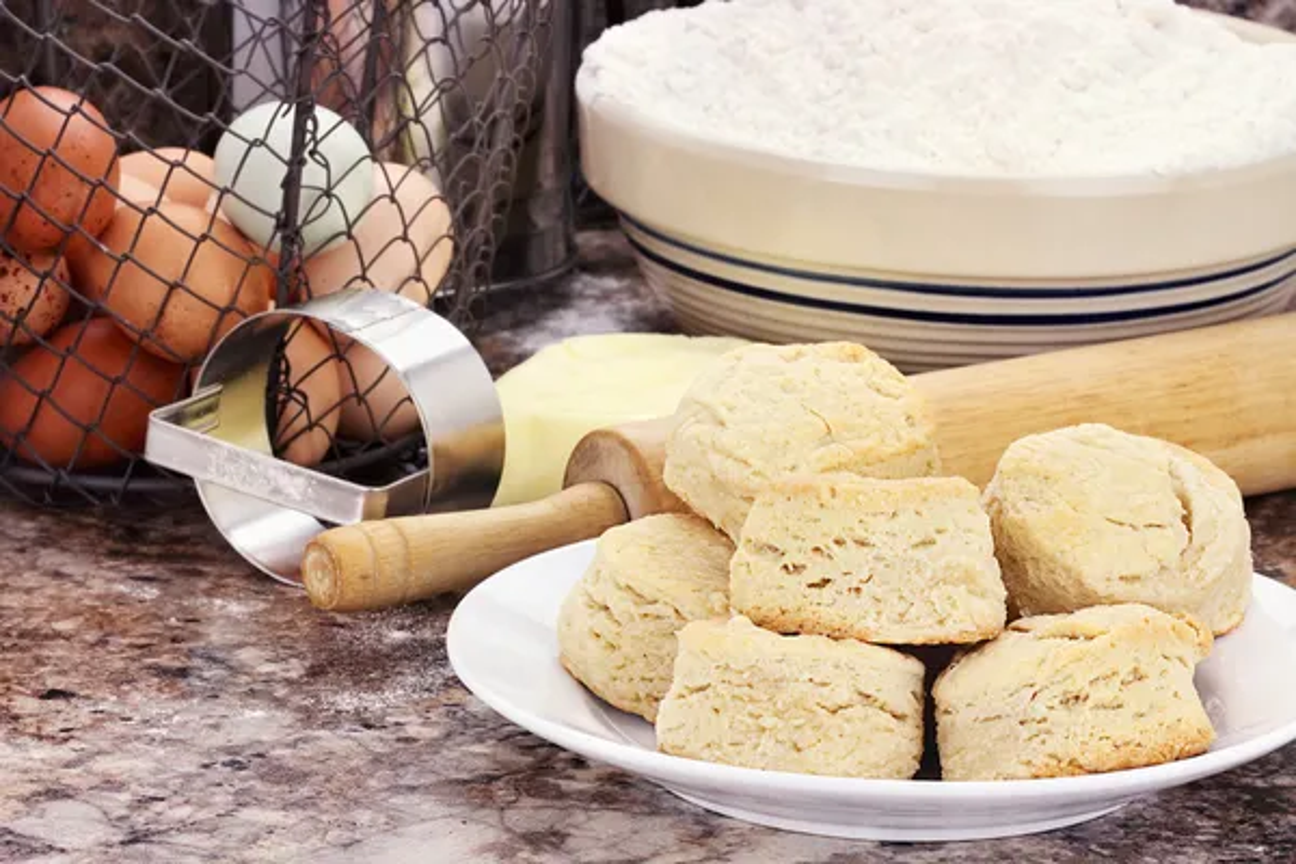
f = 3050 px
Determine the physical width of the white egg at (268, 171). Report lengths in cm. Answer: 4.3 centimeters
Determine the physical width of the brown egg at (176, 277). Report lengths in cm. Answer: 4.0 centimeters
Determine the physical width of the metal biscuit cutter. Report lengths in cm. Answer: 5.7 centimeters
